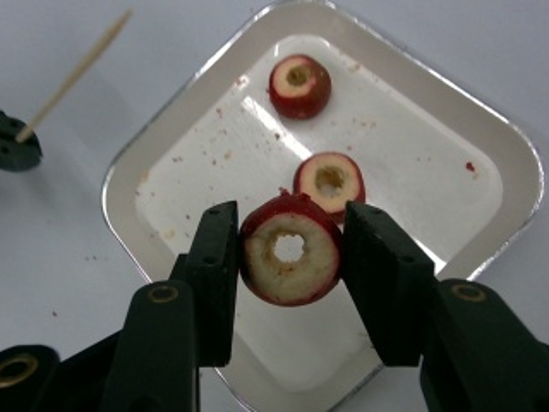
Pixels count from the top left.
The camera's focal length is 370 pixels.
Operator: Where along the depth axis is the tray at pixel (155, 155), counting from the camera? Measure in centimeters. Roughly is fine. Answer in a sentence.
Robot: From the viewpoint of this photo, the tray at pixel (155, 155) is 19 cm away.
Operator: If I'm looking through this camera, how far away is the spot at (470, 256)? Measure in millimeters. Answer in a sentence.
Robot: Along the camera's viewing axis, the spot at (470, 256) is 144 mm out.
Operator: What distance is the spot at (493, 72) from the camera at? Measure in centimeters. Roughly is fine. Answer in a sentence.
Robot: Along the camera's viewing axis, the spot at (493, 72) is 17 cm out.
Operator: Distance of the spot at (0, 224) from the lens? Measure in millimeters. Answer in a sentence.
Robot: In camera coordinates, the spot at (0, 224) has a depth of 216 mm.
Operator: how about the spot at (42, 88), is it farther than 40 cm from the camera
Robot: No.
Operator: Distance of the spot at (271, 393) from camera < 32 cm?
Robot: Yes.
